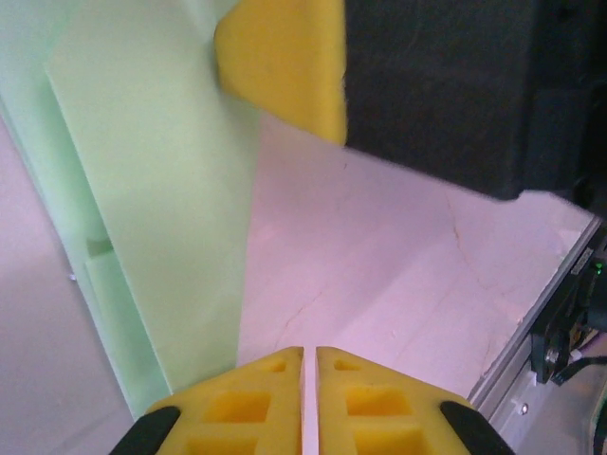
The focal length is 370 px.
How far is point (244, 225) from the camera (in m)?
0.10
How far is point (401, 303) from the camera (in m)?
0.16
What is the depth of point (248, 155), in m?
0.10
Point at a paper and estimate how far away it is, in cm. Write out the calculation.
Location: (165, 144)
Edge pixels: (100, 208), (255, 148)
Apparent size = √((255 − 100)² + (208 − 148)²) = 166 px
Actual size ≈ 4.1 cm
Distance from the camera = focal length × actual size ÷ apparent size = 370 × 4.1 ÷ 166 = 9.1 cm
